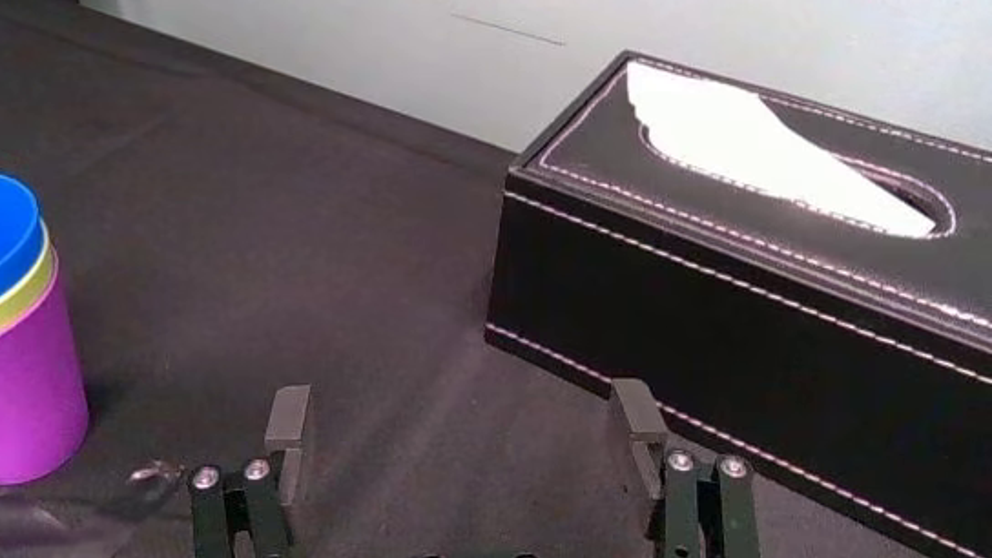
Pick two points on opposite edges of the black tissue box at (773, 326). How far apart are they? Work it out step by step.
Physical span: about 14.9 cm
Endpoints: (715, 447), (874, 121)
Span in the image = sqrt((874 - 715)^2 + (447 - 121)^2) = 363 px
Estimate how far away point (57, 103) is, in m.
0.48
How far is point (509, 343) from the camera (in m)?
0.32
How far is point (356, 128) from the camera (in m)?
0.46
